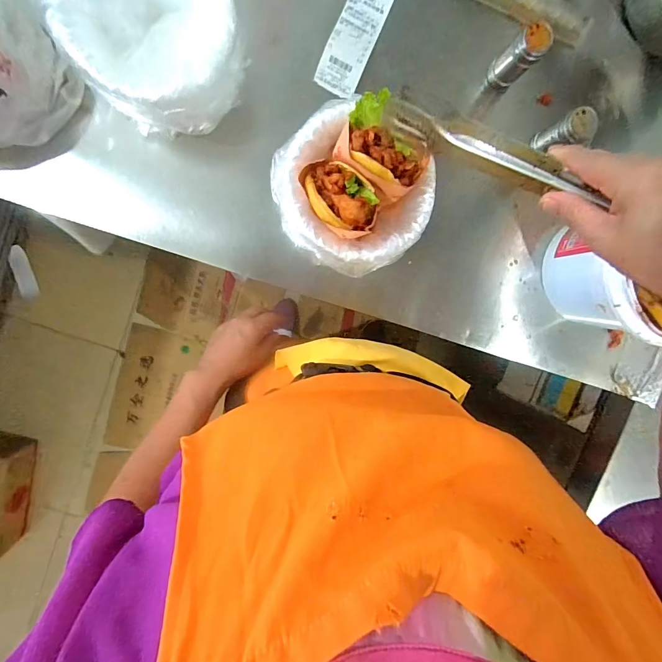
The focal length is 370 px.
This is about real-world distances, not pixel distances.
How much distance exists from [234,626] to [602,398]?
73.5cm

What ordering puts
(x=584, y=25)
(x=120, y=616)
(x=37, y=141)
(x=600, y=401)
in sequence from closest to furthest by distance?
(x=120, y=616), (x=37, y=141), (x=584, y=25), (x=600, y=401)

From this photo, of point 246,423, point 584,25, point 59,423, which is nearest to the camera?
point 246,423

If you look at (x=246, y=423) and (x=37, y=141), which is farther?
(x=37, y=141)

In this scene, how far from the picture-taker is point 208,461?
0.791 ft

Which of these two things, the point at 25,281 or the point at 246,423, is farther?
the point at 25,281

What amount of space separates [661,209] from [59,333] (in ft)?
5.033

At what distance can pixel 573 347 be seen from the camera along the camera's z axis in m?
0.592

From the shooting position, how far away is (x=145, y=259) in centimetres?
123.3

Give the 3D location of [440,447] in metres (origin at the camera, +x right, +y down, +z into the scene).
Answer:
(0.073, 0.078, 0.250)

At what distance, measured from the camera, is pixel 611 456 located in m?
0.624

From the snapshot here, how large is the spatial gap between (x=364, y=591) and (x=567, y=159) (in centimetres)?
31.4

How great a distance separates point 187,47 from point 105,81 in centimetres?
9.1

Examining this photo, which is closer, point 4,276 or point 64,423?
point 4,276

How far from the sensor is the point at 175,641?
0.523 ft

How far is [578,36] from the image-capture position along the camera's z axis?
0.543 metres

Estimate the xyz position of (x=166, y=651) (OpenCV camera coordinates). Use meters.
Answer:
(-0.069, 0.135, 0.157)

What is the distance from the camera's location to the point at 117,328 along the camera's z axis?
128.1 centimetres

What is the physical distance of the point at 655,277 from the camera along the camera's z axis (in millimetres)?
242

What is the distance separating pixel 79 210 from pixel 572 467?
1.002 meters

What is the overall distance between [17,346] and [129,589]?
54.73 inches

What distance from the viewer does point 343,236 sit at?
436 millimetres

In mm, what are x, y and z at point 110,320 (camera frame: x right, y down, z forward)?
(-753, -35, 1275)
